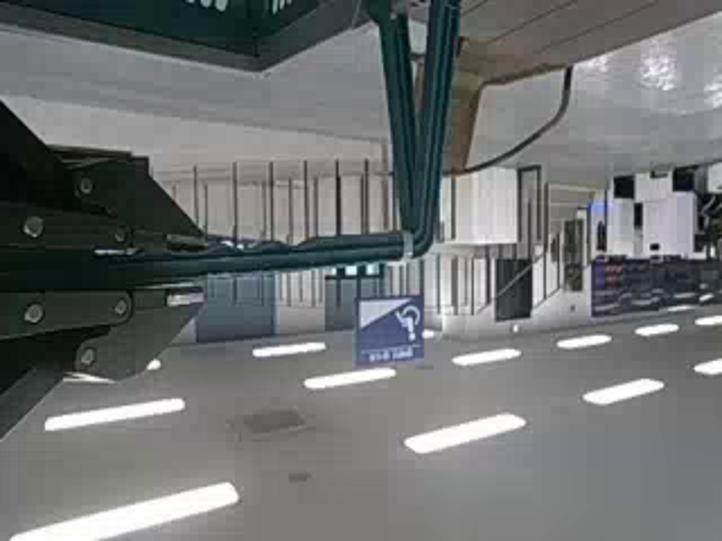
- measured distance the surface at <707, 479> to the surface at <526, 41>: 12.6 ft
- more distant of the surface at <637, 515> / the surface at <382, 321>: The surface at <382, 321>
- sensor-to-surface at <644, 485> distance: 10.6 ft
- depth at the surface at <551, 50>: 2.2 ft
